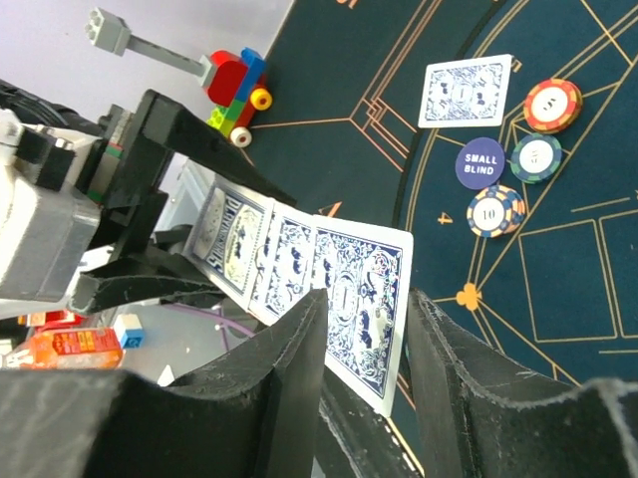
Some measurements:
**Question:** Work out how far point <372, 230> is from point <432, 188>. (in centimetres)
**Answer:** Best guess: 26.2 cm.

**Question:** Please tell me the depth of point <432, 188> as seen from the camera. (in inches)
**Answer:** Close to 16.3 in.

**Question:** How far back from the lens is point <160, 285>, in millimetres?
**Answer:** Looks like 262 mm.

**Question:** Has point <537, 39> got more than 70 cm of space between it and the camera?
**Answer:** No.

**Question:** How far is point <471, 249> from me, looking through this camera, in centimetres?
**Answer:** It's 37.9 cm away.

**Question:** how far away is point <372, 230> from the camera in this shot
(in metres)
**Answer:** The camera is 0.173 m from point <372, 230>.

